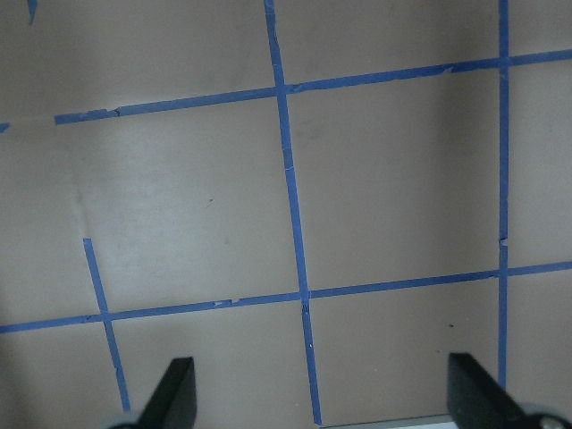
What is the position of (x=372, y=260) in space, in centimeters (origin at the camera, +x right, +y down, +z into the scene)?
(10.0, 5.5, 49.5)

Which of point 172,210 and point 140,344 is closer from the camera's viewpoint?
point 172,210

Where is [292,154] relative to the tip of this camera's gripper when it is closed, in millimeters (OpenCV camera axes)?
(-6, -125, 304)

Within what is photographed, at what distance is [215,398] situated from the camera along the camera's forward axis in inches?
21.42

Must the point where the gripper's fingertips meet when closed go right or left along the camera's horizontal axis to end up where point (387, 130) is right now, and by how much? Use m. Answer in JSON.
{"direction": "right", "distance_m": 0.098}

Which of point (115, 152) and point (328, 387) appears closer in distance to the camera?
point (115, 152)

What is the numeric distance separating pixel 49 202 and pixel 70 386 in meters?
0.247

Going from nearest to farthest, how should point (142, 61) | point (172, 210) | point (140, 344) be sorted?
1. point (142, 61)
2. point (172, 210)
3. point (140, 344)

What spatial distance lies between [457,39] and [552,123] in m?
0.142

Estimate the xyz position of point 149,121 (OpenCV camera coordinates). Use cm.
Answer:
(-15.2, -10.2, 45.7)

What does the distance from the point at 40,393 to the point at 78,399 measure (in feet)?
0.163

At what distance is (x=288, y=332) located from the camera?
0.519 meters

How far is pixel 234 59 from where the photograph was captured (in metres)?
0.440

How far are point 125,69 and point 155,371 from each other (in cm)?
36.8

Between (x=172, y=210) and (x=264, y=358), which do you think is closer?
(x=172, y=210)

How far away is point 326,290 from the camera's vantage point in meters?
0.505

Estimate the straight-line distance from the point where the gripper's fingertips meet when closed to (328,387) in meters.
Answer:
0.416

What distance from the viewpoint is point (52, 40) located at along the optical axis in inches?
17.17

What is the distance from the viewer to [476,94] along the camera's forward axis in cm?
44.7

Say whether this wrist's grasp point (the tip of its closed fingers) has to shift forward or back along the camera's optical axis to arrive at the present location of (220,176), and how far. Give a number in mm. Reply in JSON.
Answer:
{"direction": "forward", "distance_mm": 311}

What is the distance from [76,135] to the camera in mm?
461

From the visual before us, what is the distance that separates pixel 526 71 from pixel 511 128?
2.39 inches

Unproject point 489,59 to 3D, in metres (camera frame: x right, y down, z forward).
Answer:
(0.213, -0.164, 0.439)

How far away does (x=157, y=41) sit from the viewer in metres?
0.436

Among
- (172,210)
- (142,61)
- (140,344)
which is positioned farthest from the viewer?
(140,344)

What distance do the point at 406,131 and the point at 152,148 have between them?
0.282 meters

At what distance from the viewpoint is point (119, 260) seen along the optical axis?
497 millimetres
